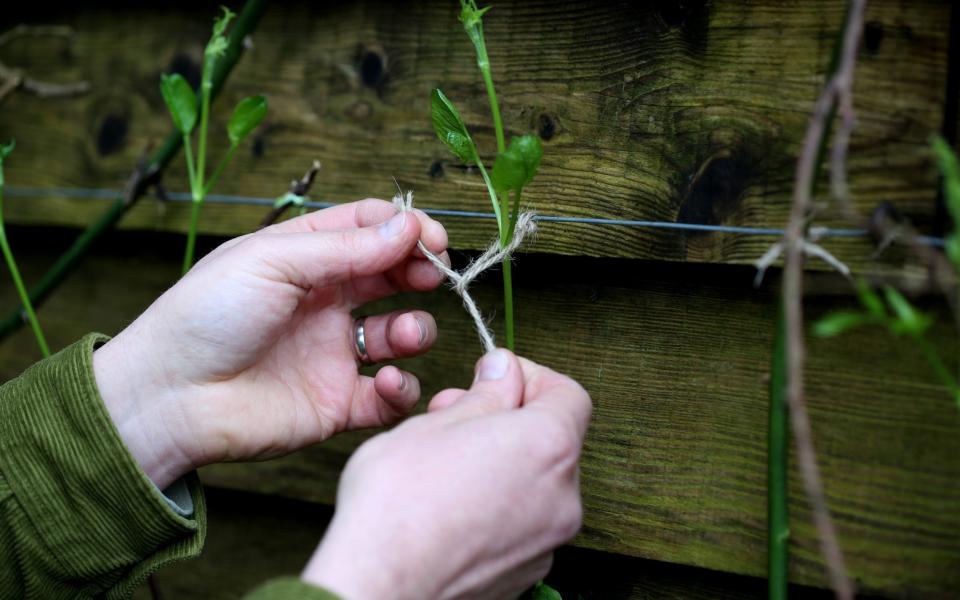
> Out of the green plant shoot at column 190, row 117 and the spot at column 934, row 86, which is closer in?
Of the spot at column 934, row 86 and the green plant shoot at column 190, row 117, the one nearer the lens is the spot at column 934, row 86.
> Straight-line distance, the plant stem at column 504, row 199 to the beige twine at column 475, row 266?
The segment joining the plant stem at column 504, row 199 and the beige twine at column 475, row 266 has a length of 3.3 cm.
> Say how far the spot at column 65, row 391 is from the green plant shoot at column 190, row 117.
In the real scene, the spot at column 65, row 391 and the green plant shoot at column 190, row 117 are separated by 14.1 cm, point to point.
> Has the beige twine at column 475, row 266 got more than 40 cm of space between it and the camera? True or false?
true
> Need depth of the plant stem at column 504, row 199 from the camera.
Relative to the camera, the plant stem at column 504, row 199 sits at a depth of 52.4 cm.
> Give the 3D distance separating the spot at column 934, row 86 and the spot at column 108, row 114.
The 3D distance between the spot at column 934, row 86 and the spot at column 108, row 114 comes to 45.4 cm.
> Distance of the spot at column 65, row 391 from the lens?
The camera's distance to the spot at column 65, row 391 comes out to 55.2 cm.
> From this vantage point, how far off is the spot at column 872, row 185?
Looking through the camera, the spot at column 872, row 185 is about 53.0 cm away.
